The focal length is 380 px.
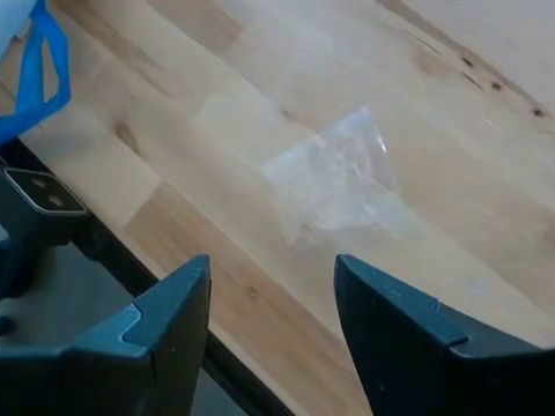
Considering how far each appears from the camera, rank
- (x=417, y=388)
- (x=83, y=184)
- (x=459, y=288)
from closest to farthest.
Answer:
(x=417, y=388) → (x=459, y=288) → (x=83, y=184)

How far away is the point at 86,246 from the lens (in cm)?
24.4

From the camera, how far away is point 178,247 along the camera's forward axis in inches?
9.54

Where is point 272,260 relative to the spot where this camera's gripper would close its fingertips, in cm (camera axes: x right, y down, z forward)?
(-0.4, 1.4, 12.5)

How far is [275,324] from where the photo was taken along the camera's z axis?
230 millimetres

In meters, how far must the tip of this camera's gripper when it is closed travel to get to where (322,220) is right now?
0.127

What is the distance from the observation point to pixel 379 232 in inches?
8.99

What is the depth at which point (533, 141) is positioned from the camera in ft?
0.733

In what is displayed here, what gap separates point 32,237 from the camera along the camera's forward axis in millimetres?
202

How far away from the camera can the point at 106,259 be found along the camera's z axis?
0.812 ft

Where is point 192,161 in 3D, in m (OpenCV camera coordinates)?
(-0.057, -0.032, 0.247)

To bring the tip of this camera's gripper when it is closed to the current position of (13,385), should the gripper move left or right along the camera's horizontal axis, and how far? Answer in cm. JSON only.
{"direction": "left", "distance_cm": 2.4}

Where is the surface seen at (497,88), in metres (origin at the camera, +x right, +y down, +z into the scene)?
(0.127, -0.070, 0.228)

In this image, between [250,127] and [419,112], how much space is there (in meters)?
0.103

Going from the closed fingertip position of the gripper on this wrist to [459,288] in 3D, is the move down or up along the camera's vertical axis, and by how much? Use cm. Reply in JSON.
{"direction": "down", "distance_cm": 2.7}

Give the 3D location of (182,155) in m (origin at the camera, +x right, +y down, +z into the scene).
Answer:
(-0.065, -0.036, 0.248)

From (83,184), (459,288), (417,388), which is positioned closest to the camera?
(417,388)

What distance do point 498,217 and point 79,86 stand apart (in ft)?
0.955

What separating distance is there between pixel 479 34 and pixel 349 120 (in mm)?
90

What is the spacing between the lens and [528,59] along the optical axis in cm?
22.8

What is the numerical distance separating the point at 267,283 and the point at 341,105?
121 mm

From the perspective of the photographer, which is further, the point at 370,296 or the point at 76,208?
the point at 76,208

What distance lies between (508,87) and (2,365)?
26.6 centimetres

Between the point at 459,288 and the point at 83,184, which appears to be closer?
the point at 459,288

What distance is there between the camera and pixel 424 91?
0.233 m

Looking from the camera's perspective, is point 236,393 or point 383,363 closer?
point 383,363

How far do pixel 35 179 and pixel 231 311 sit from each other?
15.2 centimetres
